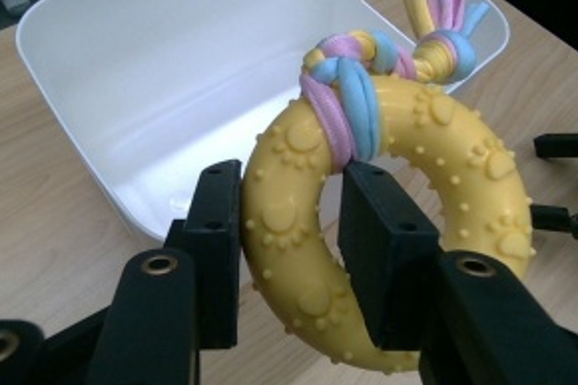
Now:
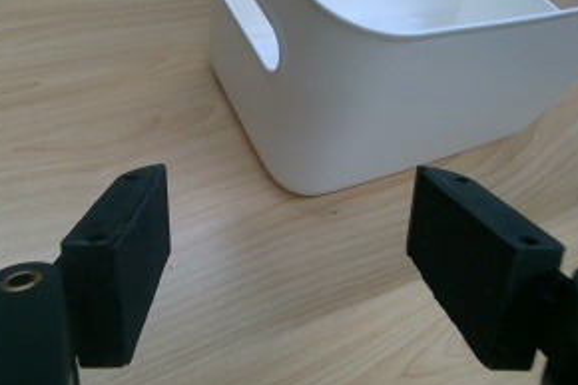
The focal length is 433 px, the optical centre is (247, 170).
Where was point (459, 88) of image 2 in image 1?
hidden
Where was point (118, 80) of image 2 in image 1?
[6, 217]
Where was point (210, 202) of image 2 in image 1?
hidden
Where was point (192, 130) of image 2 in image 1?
[91, 254]
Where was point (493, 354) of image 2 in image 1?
on the gripper
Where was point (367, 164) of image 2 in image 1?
hidden
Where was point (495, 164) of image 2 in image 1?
hidden
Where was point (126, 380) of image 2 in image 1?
out of view
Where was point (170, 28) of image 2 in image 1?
[48, 136]
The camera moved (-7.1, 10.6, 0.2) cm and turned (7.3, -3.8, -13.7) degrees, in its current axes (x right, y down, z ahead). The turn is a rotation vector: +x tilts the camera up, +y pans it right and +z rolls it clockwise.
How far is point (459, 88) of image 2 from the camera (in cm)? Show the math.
Match in image 1: hidden, so can't triangulate
Depth ≈ 23.3 cm
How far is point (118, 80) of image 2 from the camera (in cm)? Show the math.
Match in image 1: (6, 217)
Lens distortion: small
With the camera's turn undone = (6, 217) rotated by (-7.3, 3.8, 13.7) degrees = (29, 216)
Disparity in y = 216 - 80 = 136 px
Pixels from centre = 216 - 170 = 46 px
Depth = (focal length * move down - pixels from centre * move ahead) / disparity = (433 * 10.6 - 46 * 0.2) / 136 = (4589.8 - 9.2) / 136 = 4580.6 / 136 = 33.7 cm
